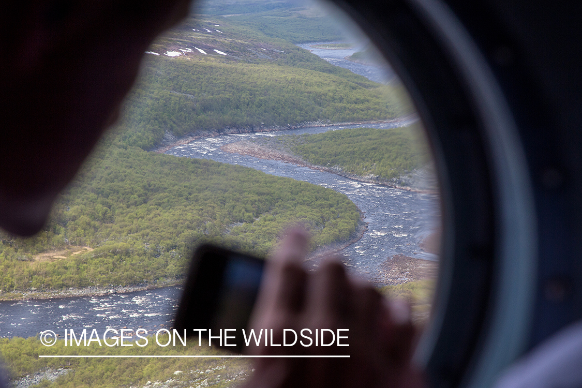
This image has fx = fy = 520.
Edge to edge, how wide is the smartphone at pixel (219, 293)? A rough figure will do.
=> 59 mm
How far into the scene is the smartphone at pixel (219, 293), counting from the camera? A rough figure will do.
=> 343 mm
